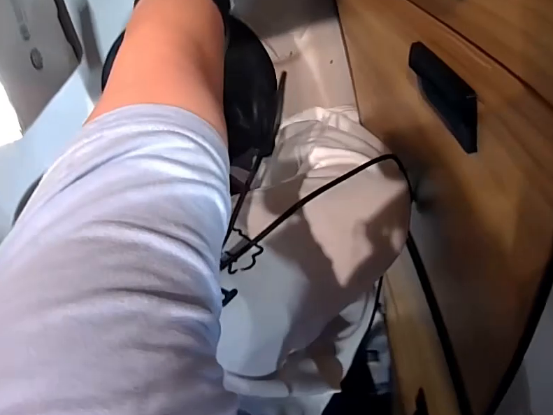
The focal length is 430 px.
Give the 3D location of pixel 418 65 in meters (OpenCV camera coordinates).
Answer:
(0.125, -0.117, 0.343)

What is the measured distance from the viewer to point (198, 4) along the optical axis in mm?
287

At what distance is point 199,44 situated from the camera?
264 millimetres

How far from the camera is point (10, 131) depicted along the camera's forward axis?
0.577 metres

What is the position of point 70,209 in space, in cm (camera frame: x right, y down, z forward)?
(-8.3, 0.2, 16.0)

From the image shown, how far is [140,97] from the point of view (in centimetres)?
21.6

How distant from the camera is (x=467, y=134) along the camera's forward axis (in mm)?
291

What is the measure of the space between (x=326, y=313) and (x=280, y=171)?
20.2cm

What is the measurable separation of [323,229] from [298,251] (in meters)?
0.031

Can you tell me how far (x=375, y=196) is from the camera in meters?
0.408

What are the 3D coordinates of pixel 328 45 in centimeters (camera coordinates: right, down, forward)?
(11.5, -33.1, 84.8)

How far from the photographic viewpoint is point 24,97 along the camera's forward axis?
0.603 metres

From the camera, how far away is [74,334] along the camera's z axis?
11.7cm

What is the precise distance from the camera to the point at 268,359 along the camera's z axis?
1.302 feet

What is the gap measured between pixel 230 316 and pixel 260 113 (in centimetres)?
61.8
